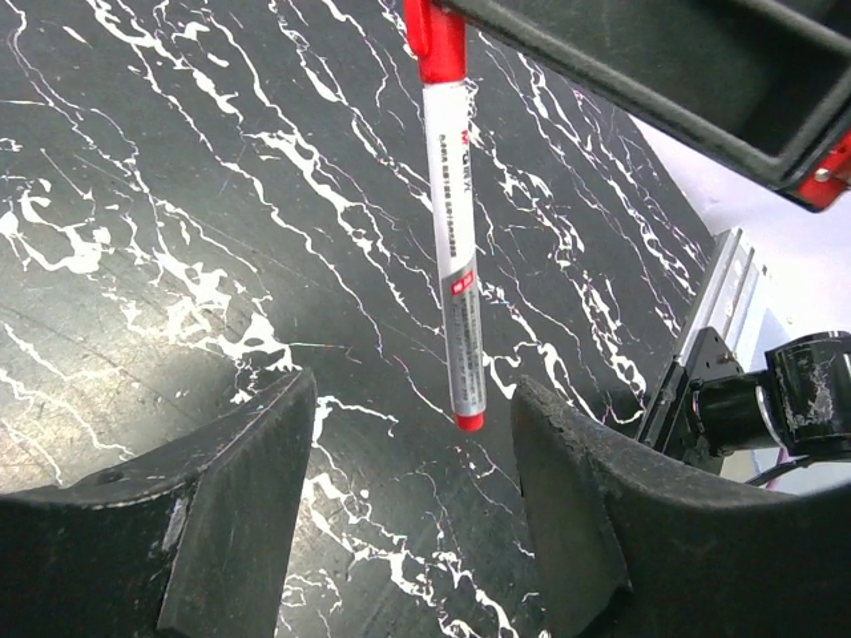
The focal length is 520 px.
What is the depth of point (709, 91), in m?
0.105
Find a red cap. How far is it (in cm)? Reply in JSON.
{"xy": [435, 29], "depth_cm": 10.8}
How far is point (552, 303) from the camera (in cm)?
39.4
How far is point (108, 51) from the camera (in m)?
0.259
